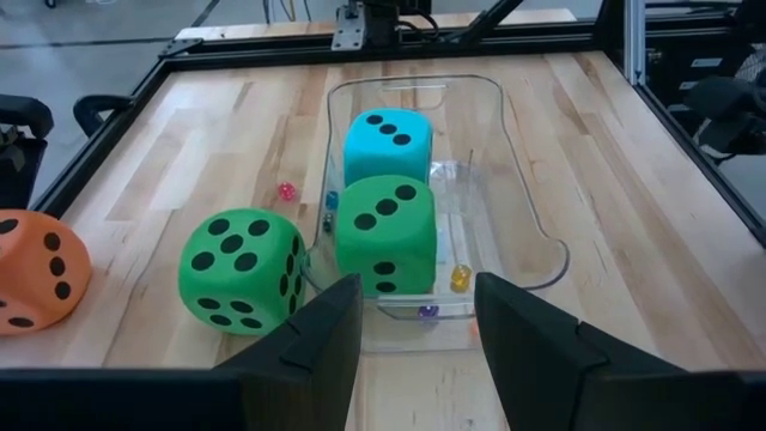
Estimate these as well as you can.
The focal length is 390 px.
To wedge a folded napkin into the gap between the teal die at pixel 387,150 and the orange die at pixel 43,253, which side of the teal die at pixel 387,150 should it go against, from the camera's view: left or right?
Left.

If I tell a helper to swap the orange die at pixel 43,253 with the teal die at pixel 387,150, in which direction would they carry the orange die at pixel 43,253 across the image, left or right?
Right.

